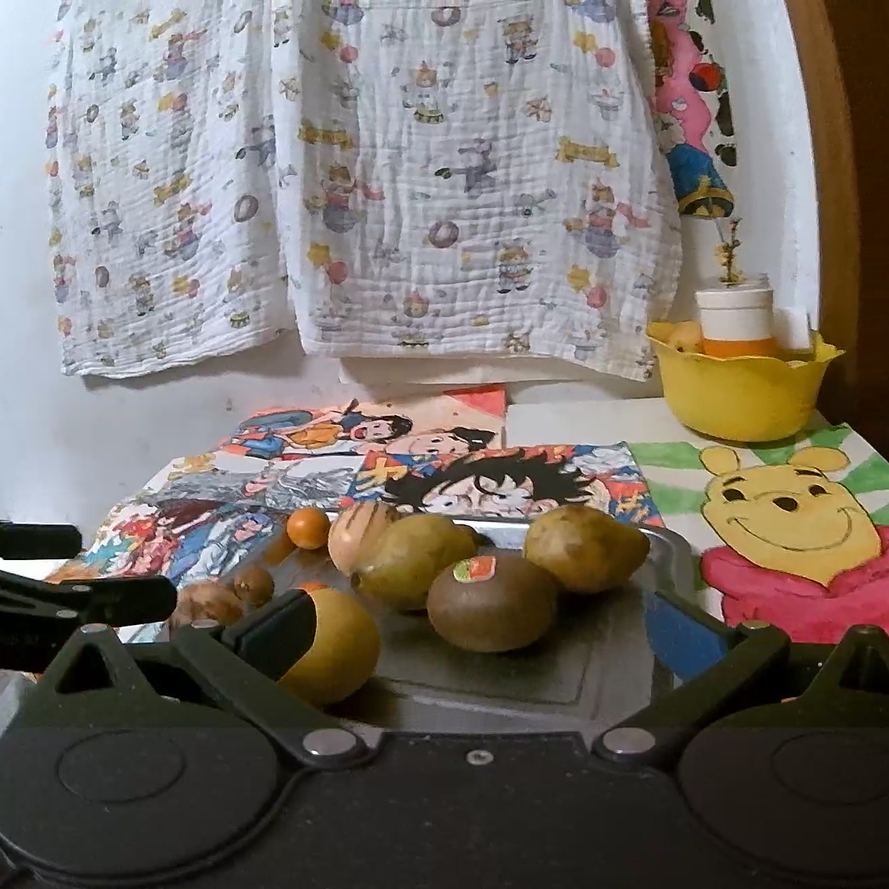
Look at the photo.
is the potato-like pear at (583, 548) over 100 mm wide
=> no
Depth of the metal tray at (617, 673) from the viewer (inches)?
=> The depth of the metal tray at (617, 673) is 9.2 in.
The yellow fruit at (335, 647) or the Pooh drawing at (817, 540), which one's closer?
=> Of the Pooh drawing at (817, 540) and the yellow fruit at (335, 647), nearest the camera position is the yellow fruit.
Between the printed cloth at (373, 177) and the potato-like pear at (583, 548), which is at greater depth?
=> Out of the printed cloth at (373, 177) and the potato-like pear at (583, 548), the one further from the camera is the printed cloth.
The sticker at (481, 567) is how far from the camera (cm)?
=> The distance from the camera to the sticker at (481, 567) is 24.7 cm.
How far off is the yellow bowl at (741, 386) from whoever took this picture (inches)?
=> From the lens, the yellow bowl at (741, 386) is about 16.6 in away.
